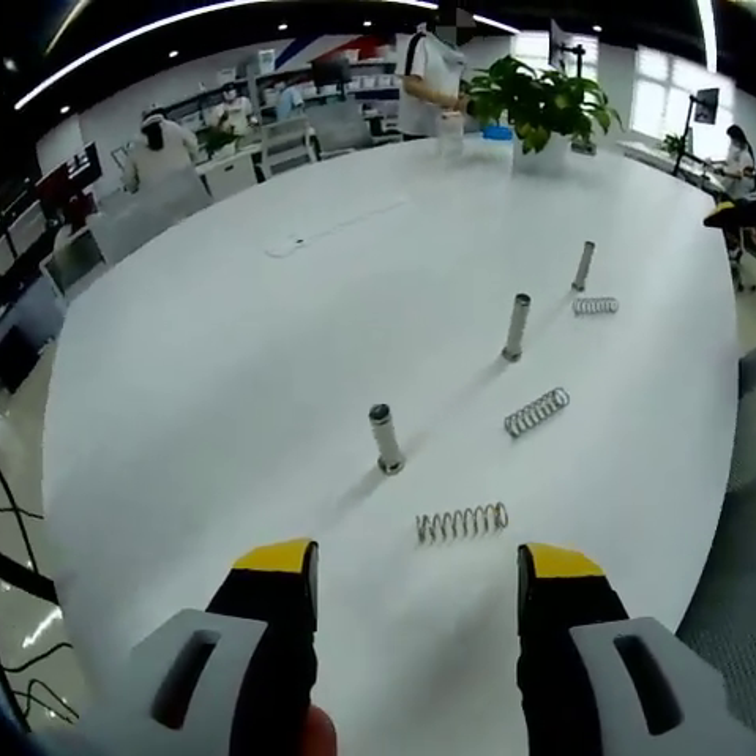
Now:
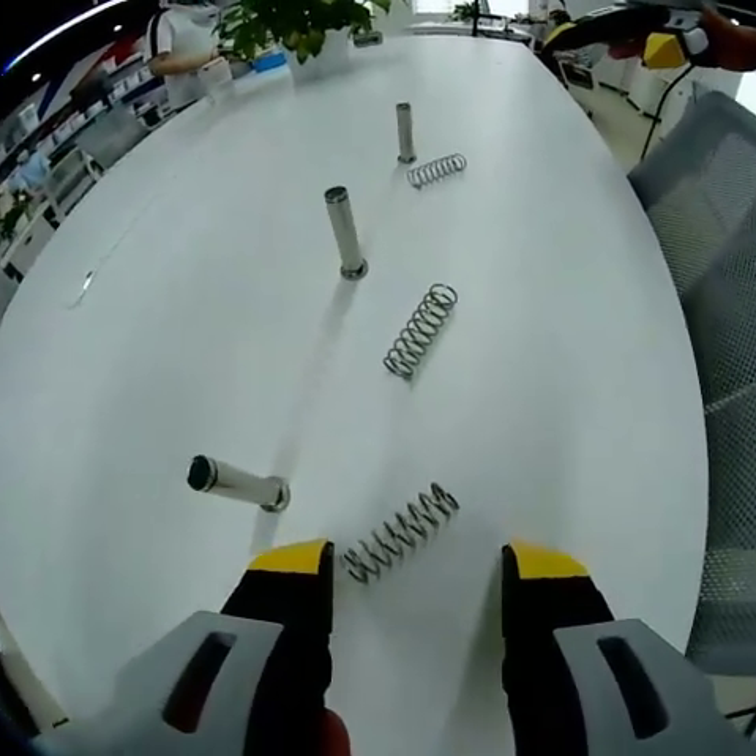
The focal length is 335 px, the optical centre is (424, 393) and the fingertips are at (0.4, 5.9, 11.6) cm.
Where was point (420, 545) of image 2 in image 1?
[472, 534]
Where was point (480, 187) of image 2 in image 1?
[622, 331]
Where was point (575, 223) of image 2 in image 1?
[676, 386]
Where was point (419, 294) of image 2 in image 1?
[546, 389]
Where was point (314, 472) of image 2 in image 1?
[428, 464]
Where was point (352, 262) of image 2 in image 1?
[512, 349]
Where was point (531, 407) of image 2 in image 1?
[583, 492]
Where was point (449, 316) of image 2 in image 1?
[558, 412]
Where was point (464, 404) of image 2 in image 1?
[542, 469]
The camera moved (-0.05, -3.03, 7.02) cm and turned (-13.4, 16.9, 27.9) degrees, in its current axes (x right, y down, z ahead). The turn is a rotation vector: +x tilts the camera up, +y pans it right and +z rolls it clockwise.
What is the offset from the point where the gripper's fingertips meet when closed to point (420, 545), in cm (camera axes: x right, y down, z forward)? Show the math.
Match in image 1: (472, 534)
Lens distortion: small
Without the rotation = (472, 534) rotated by (13.4, -16.9, -27.9) degrees = (414, 437)
Shift in y = 437 - 545 = -108 px
Pixels from centre = 437 - 393 = 44 px
Depth = (focal length · move down - pixels from centre · move ahead) / shift = (335 · (-3.03) - 44 · 7.02) / (-108) = (-1015.05 - 308.88) / (-108) = -1323.93 / (-108) = 12.3 cm
Right of the camera ≈ -0.2 cm
Down from the camera ≈ 6.0 cm
From the fingertips = (right, down, depth) - fingertips = (-0.2, 6.0, 12.3) - (0.4, 5.9, 11.6) = (-0.6, 0.1, 0.7) cm
Between the fingers? maybe
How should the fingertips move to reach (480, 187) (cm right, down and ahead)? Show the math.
Match in image 1: (622, 331)
Lens distortion: too large to triangulate
Depth ≈ 22.5 cm
Right of the camera ≈ 4.4 cm
Down from the camera ≈ -16.2 cm
From the fingertips = (right, down, depth) - fingertips = (4.4, -16.2, 22.5) - (0.4, 5.9, 11.6) = (4.0, -22.1, 10.9) cm
Between the fingers? no
